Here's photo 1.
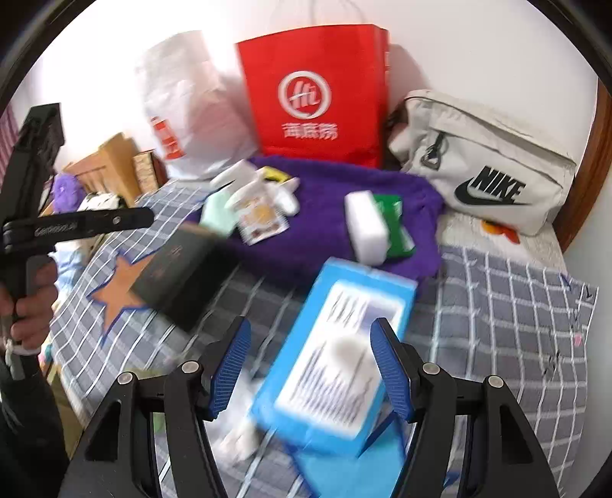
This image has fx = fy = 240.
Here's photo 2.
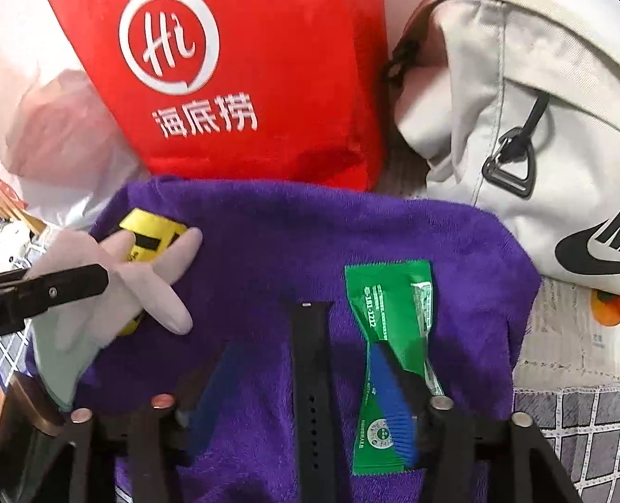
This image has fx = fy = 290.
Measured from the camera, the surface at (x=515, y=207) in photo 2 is 139 mm away.
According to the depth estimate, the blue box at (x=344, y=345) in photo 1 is 170 mm from the camera.
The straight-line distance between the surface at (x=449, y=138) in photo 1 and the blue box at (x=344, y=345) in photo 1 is 317 mm.
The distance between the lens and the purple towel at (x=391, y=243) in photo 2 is 184 mm.
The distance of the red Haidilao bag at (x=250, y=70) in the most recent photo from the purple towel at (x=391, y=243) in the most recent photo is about 139 mm.
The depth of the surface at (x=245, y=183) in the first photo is 320 mm.
